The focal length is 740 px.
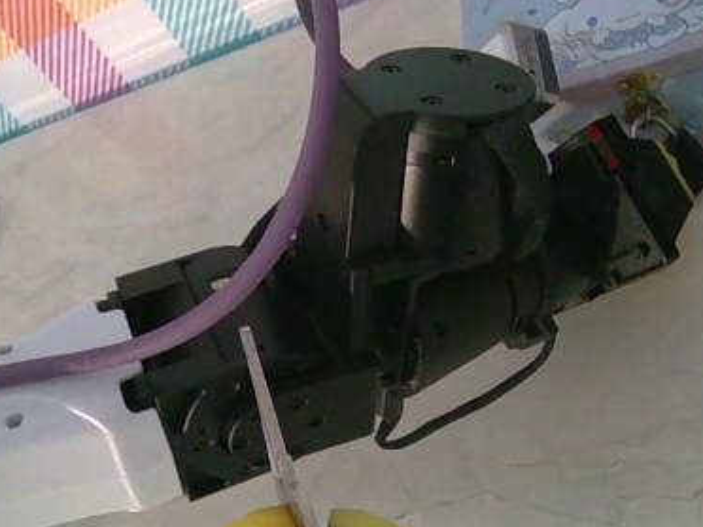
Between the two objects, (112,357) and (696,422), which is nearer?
(112,357)

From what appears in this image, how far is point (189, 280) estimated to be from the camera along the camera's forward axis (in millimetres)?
266

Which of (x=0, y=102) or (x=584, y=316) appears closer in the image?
(x=584, y=316)

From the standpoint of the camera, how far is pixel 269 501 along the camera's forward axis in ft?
1.366

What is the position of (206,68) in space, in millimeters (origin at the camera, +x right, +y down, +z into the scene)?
(-146, -196, 743)

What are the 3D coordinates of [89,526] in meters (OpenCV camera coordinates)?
(-0.169, 0.170, 0.465)

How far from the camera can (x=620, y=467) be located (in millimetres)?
344

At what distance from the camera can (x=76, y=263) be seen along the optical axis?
2.128ft

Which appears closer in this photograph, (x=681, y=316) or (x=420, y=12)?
(x=681, y=316)

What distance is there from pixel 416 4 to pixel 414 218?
45.0 cm

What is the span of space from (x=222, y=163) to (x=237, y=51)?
162mm

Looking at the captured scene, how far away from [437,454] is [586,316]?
0.348ft

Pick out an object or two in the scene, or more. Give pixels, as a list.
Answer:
- thin silver key (276, 446)

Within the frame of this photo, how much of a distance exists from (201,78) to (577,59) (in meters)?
0.438

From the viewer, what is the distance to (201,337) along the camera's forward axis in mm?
245

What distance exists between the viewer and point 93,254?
64.5 centimetres

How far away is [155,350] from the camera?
0.226m

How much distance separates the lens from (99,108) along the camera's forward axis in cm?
80.8
